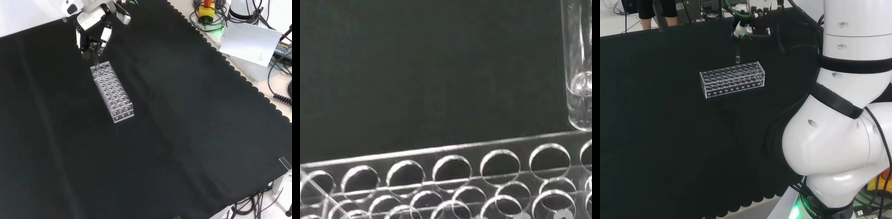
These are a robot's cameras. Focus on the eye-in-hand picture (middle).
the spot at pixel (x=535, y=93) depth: 0.364 meters.
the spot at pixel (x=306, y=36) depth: 0.454 meters.
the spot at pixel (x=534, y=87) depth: 0.367 meters.
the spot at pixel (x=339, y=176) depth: 0.291 meters.
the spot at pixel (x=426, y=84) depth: 0.393 meters.
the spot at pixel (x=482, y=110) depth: 0.367 meters.
